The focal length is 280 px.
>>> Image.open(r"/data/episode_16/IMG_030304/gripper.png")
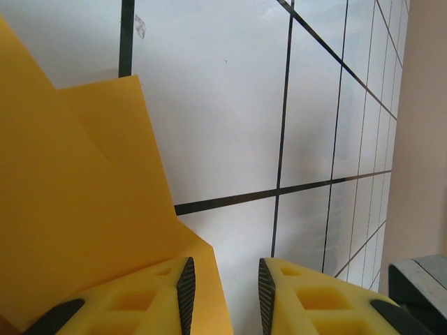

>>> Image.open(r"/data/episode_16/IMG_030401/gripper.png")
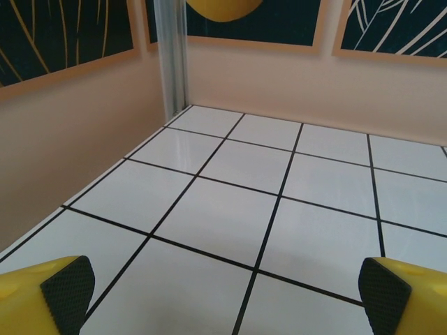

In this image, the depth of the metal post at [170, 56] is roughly 48 cm.
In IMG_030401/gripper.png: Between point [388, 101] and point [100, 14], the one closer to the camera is point [100, 14].
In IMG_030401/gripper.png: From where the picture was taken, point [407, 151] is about 39 cm away.
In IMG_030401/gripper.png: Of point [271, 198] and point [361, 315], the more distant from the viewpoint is point [271, 198].
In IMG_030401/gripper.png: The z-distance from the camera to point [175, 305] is 20 cm.
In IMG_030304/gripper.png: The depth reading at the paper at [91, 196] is 7 cm.
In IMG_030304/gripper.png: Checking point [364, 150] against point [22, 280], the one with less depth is point [22, 280].
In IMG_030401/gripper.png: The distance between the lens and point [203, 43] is 49 cm.
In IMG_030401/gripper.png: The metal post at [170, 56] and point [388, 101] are 36 cm apart.
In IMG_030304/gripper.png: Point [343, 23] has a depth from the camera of 22 cm.
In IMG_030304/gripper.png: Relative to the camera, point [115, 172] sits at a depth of 7 cm.
